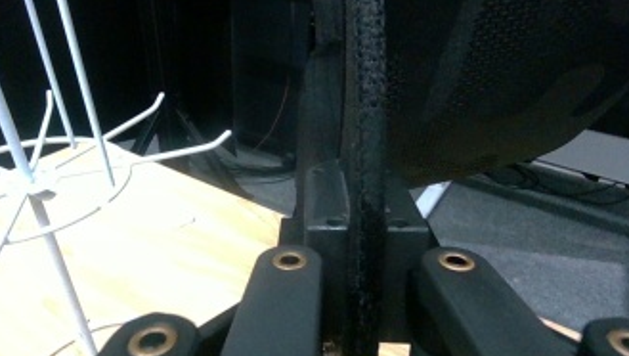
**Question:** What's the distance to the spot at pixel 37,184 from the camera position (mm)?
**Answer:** Close to 211 millimetres.

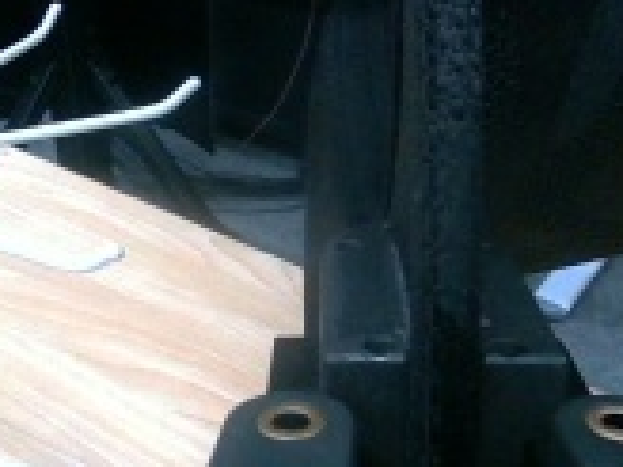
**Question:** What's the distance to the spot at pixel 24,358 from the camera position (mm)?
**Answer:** Close to 452 millimetres.

